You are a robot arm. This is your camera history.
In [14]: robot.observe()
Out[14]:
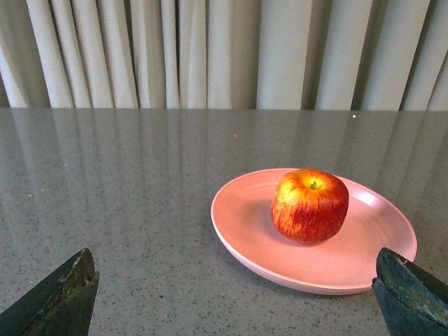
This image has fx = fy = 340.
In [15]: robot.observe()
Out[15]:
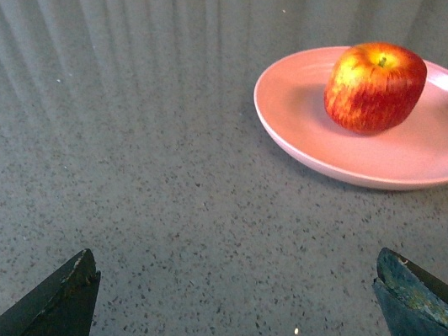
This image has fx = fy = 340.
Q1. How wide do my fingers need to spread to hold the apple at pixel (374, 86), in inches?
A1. The apple at pixel (374, 86) is roughly 3 inches across.

